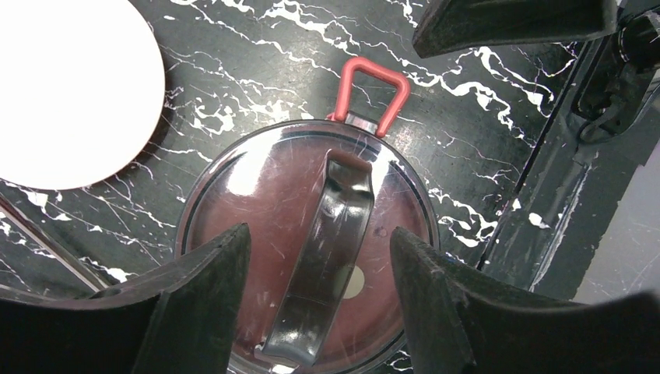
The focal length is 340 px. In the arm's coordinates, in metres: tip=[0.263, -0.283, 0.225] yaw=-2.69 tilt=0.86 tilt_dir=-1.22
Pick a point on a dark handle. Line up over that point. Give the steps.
Dark handle: pixel (331, 257)
Spot straight below the gripper: (318, 230)
Error right in the picture ≈ 0.004 m
Error up in the picture ≈ -0.011 m
Picture right, in the arm's axes = (cos(yaw), sin(yaw)) = (cos(-2.69), sin(-2.69)) = (-0.900, -0.436)
Picture up, in the arm's axes = (-sin(yaw), cos(yaw)) = (0.436, -0.900)
Move = error right · picture right + error up · picture up = 0.004 · (-0.900, -0.436) + (-0.011) · (0.436, -0.900) = (-0.008, 0.008) m
Goal = tip + move = (0.263, -0.283) + (-0.008, 0.008) = (0.255, -0.275) m
Length of the move = √((-0.008)² + 0.008²) = 0.011 m
Lined up already (within 0.02 m)? 0.011 < 0.02, so yes
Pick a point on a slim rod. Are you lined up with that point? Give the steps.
Slim rod: pixel (58, 253)
Spot straight below the gripper: (318, 230)
Error right in the picture ≈ -0.237 m
Error up in the picture ≈ -0.049 m
Picture right, in the arm's axes = (cos(yaw), sin(yaw)) = (cos(-2.69), sin(-2.69)) = (-0.900, -0.436)
Picture up, in the arm's axes = (-sin(yaw), cos(yaw)) = (0.436, -0.900)
Move = error right · picture right + error up · picture up = -0.237 · (-0.900, -0.436) + (-0.049) · (0.436, -0.900) = (0.192, 0.147) m
Goal = tip + move = (0.263, -0.283) + (0.192, 0.147) = (0.455, -0.136) m
Length of the move = √(0.192² + 0.147²) = 0.242 m
Lined up (within 0.02 m)? 0.242 ≥ 0.02, so no
